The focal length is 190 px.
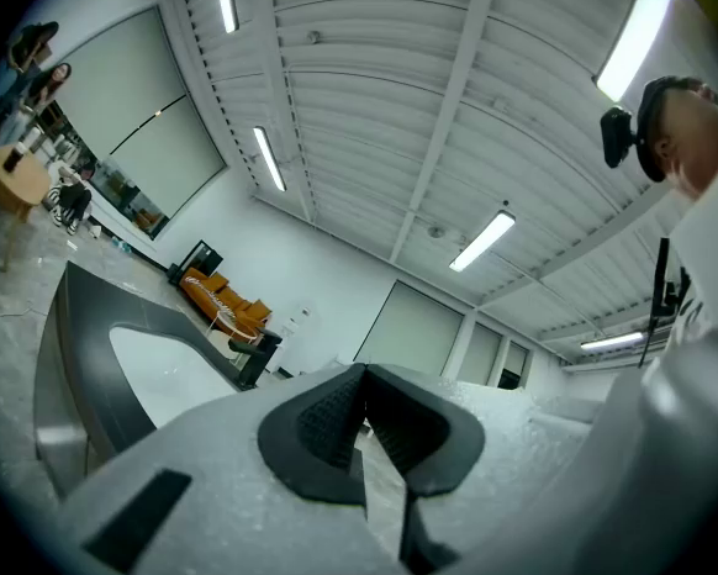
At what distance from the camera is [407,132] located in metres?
1.482

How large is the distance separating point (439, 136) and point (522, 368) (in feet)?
15.684

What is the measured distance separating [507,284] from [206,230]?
243.37 inches

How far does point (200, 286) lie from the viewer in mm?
2919

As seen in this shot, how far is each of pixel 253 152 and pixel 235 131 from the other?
592 millimetres

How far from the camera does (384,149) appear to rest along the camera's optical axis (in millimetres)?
1796

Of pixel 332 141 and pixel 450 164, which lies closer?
pixel 450 164

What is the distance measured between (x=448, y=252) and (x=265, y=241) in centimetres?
372.8

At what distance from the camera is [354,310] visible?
346.8 centimetres

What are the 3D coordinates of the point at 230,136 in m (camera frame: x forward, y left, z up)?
(2.677, 2.683, 3.036)

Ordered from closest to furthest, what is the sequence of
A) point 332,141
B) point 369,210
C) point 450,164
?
point 450,164, point 332,141, point 369,210

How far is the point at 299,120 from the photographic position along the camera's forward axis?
1.881 metres

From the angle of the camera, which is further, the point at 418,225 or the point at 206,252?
the point at 206,252

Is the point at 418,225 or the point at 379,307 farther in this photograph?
the point at 379,307

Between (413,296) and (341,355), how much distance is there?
180.0 cm

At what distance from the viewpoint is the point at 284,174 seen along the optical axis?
10.283 ft

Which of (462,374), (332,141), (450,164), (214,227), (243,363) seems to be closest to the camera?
(450,164)

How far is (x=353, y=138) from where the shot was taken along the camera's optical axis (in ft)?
6.006

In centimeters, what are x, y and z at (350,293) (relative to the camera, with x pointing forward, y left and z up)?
(357.3, 15.5, -10.8)

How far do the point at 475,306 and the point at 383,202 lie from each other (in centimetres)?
262.1

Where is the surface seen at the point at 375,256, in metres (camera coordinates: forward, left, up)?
(3.623, -0.328, 0.621)

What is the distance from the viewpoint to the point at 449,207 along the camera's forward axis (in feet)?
6.695

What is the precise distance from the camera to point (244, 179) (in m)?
3.725
